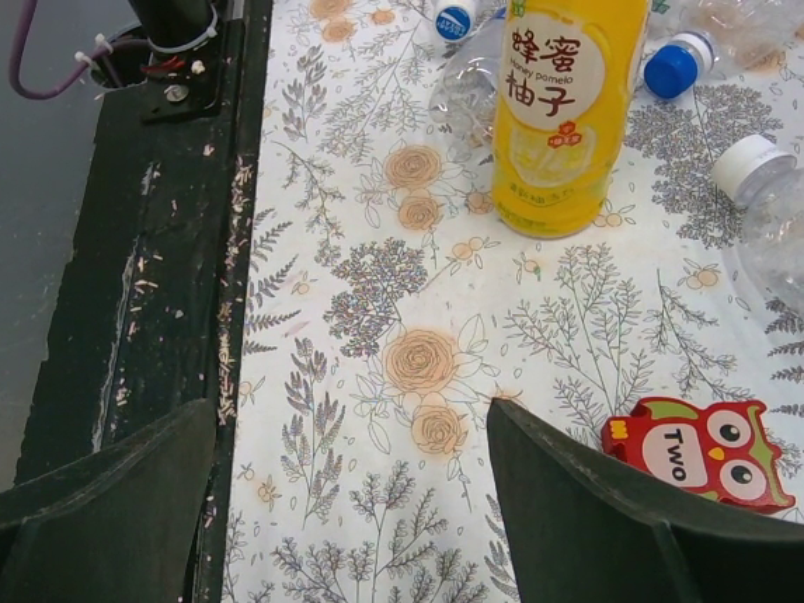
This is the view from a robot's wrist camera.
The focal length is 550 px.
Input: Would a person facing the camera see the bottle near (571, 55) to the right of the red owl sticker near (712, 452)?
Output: yes
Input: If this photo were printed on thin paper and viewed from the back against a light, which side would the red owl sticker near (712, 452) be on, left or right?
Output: left
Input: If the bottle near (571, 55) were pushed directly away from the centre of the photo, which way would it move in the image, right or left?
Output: right
